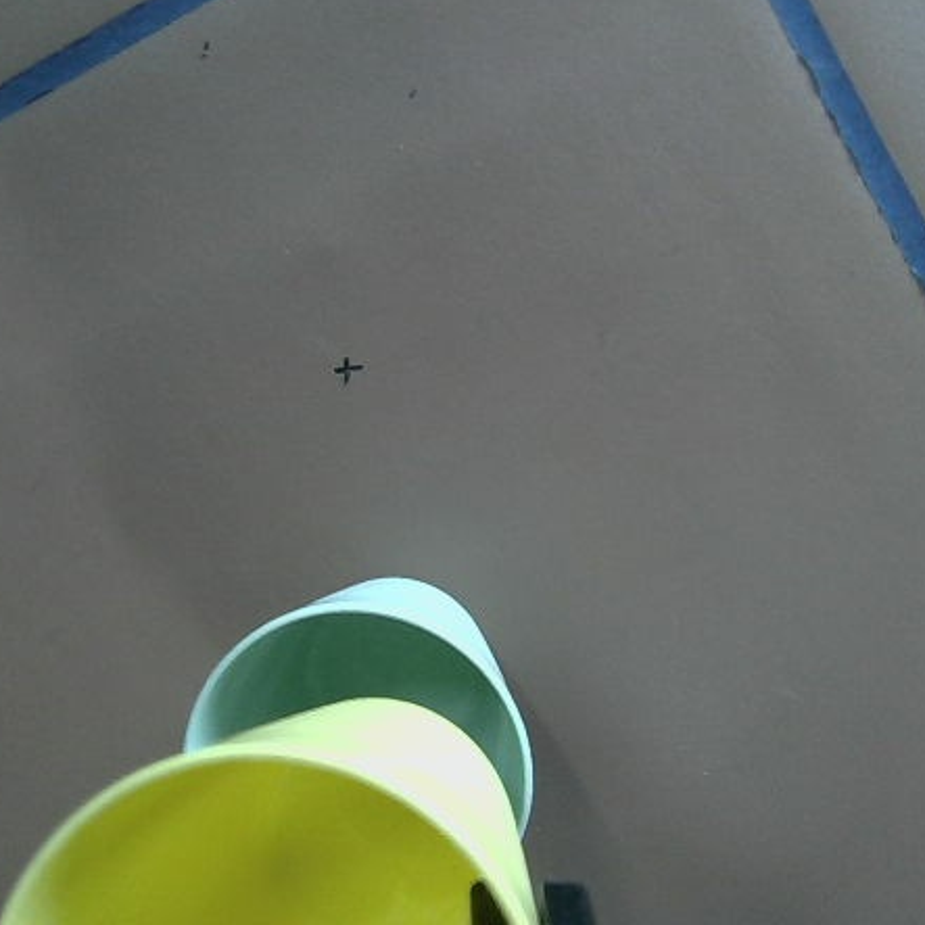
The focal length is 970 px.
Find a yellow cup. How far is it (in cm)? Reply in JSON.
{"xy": [360, 811], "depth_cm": 19.6}
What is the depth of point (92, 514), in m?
0.30
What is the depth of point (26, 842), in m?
0.30
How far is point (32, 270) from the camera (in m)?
0.30
